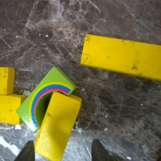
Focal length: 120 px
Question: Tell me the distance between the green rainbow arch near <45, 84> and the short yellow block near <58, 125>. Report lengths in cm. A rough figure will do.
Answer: About 4 centimeters, straight-line.

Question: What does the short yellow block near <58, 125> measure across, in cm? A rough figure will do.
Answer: It measures about 3 centimeters.

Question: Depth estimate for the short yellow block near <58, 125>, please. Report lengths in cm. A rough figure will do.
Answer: 12 centimeters, roughly.

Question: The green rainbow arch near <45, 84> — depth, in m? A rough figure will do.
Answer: 0.12 meters from the camera.

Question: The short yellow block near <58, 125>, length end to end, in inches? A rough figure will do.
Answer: It's 2 inches long.

